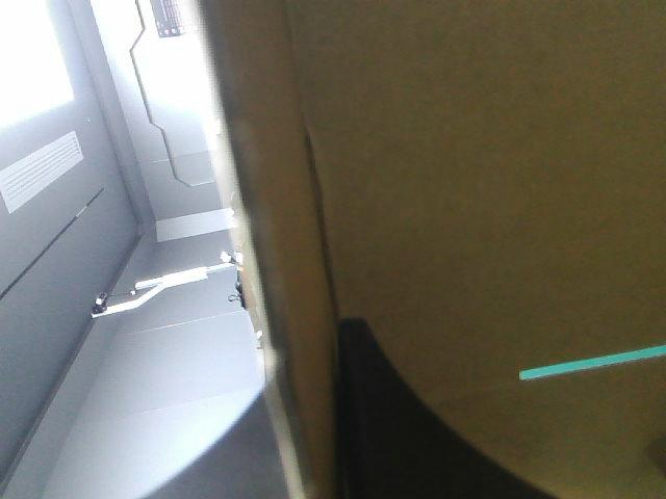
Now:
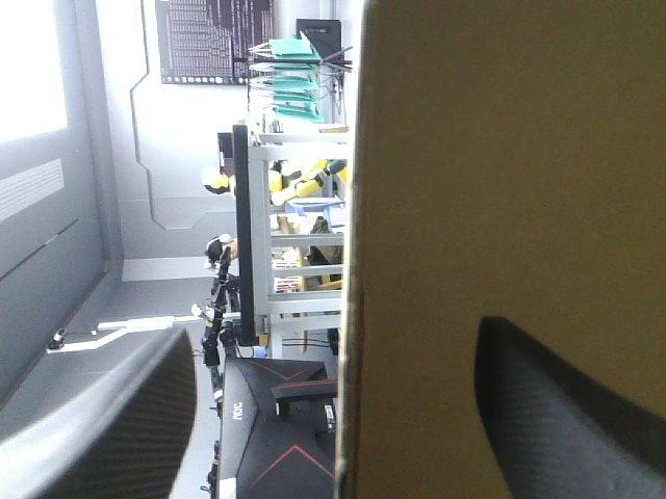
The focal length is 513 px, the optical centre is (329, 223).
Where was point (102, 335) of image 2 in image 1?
[141, 293]
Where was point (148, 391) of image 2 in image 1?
on the gripper
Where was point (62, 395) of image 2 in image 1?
[119, 355]
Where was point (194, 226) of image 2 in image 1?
[216, 179]
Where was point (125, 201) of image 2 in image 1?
[145, 164]
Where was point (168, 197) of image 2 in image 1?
[186, 153]
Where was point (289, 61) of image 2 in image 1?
out of view
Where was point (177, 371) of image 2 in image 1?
on the gripper
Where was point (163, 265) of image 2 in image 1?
[195, 221]
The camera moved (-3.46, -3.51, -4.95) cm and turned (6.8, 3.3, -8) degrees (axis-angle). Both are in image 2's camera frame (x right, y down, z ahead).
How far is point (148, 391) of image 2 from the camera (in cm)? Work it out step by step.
In image 1: it moves with the camera, so can't triangulate
Estimated depth ≈ 9.3 cm
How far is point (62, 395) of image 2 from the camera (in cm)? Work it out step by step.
In image 1: (119, 355)
Lens distortion: small
Corrected for the turn = (119, 355) rotated by (-6.8, -3.3, 8) degrees = (53, 392)
Shift in x = 53 - 62 = -9 px, too small to triangulate
Estimated depth ≈ 336.5 cm
